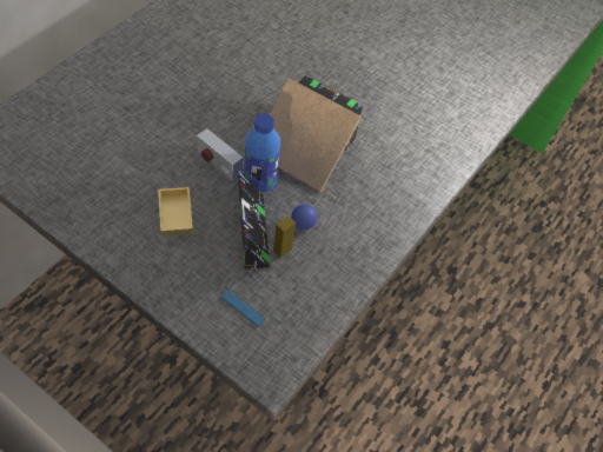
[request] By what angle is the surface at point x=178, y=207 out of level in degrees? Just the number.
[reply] 0
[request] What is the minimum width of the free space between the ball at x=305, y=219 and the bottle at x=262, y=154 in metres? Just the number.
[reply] 0.07
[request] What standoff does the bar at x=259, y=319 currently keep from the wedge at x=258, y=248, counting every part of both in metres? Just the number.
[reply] 0.05
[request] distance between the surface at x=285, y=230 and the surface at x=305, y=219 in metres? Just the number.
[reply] 0.07
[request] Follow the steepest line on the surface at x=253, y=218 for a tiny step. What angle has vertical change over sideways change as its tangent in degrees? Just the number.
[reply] 60
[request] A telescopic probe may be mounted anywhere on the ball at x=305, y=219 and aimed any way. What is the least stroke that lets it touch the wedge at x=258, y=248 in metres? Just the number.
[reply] 0.04
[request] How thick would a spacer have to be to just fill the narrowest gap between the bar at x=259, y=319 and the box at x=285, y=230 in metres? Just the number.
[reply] 0.10
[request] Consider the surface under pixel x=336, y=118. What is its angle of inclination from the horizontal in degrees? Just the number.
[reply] 40
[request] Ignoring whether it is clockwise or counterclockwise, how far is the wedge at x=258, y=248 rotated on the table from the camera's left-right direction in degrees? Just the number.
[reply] 84
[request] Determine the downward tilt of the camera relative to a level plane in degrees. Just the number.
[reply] 56
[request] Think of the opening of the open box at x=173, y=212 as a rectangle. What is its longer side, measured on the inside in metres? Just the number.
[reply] 0.07
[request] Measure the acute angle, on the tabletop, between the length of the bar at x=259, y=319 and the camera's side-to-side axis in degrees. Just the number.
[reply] 39
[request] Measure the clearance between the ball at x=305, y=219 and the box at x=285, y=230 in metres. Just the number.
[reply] 0.03
